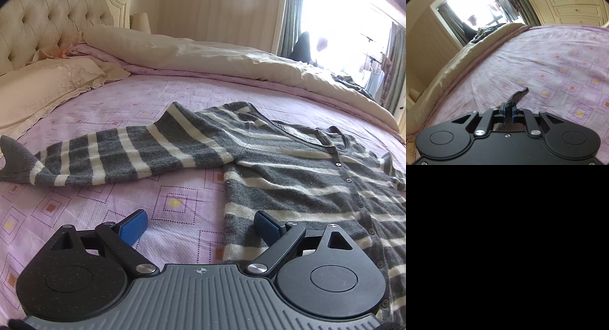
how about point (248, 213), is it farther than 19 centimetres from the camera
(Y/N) N
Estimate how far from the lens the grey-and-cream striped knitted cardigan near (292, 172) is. 19.7 centimetres
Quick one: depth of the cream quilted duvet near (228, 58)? 56.8 centimetres
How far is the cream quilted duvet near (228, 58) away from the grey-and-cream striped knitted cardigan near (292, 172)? 53.6 centimetres
